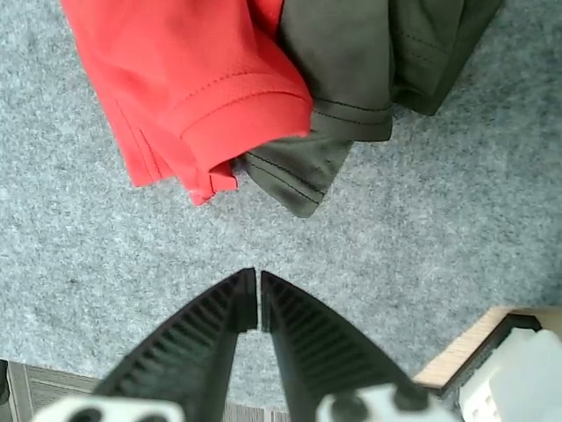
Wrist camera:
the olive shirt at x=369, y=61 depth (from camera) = 151 mm
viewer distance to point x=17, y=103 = 259 mm
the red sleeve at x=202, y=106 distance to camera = 143 mm
